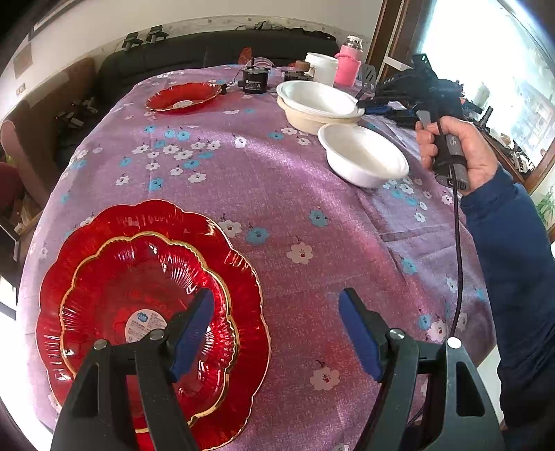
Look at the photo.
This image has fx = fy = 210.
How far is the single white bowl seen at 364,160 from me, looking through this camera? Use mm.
About 293 mm.
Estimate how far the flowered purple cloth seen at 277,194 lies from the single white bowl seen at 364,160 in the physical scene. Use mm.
About 158 mm.
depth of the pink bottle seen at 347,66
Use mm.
About 481 mm.
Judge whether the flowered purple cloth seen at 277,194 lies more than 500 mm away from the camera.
No.
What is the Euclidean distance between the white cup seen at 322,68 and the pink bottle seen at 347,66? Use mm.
About 186 mm.
